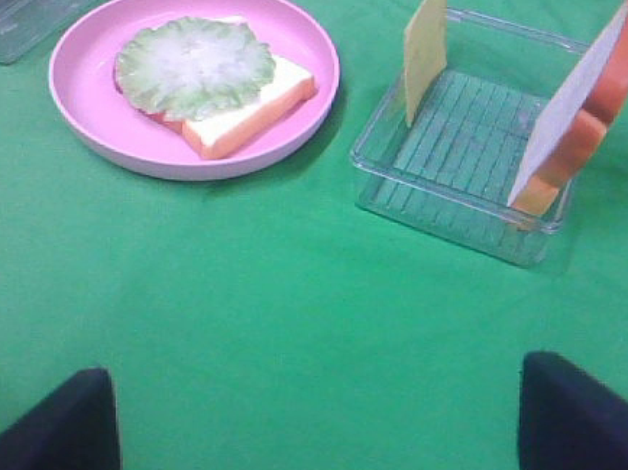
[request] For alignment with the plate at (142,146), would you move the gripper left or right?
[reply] left
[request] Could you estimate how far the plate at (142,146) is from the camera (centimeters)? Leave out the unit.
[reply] 49.6
